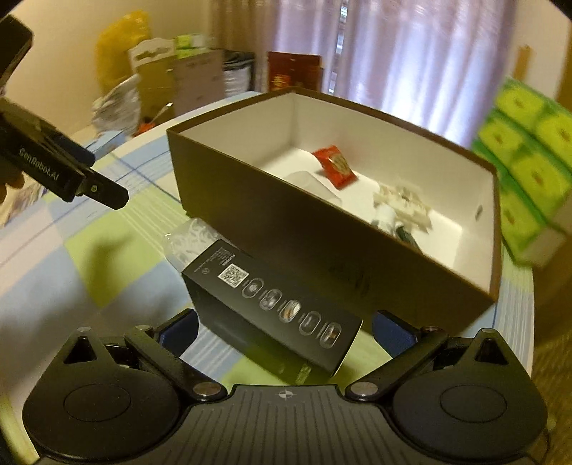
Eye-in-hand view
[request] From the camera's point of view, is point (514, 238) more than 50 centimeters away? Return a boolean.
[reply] False
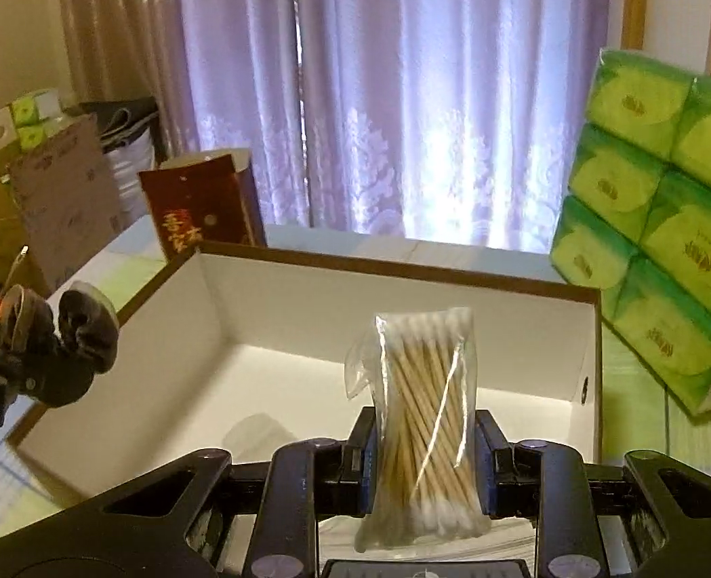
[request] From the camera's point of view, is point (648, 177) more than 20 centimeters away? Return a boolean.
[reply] True
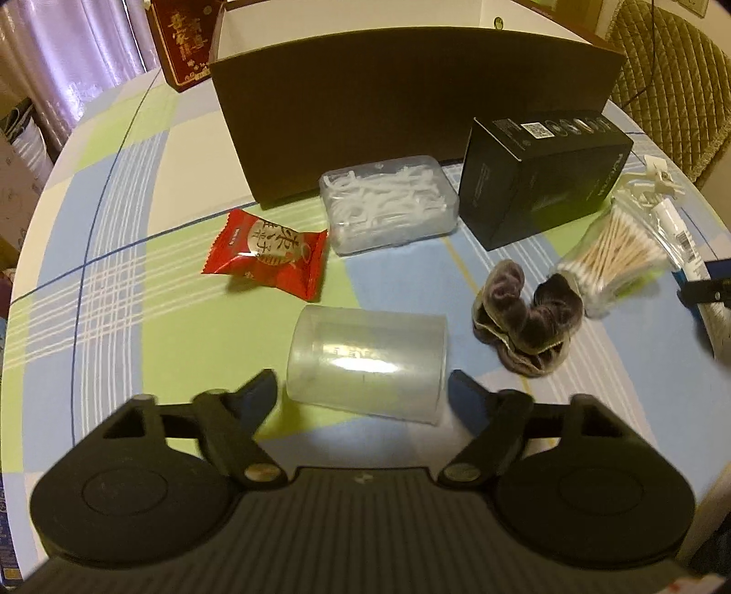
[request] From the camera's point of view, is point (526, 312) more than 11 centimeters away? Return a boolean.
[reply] True
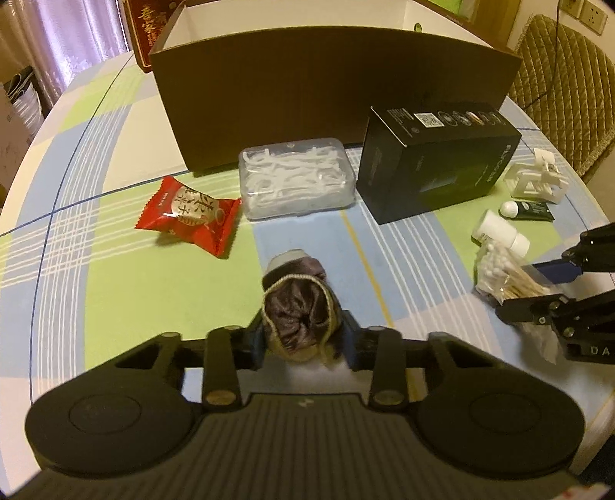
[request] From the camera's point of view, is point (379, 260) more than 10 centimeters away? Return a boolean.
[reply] True
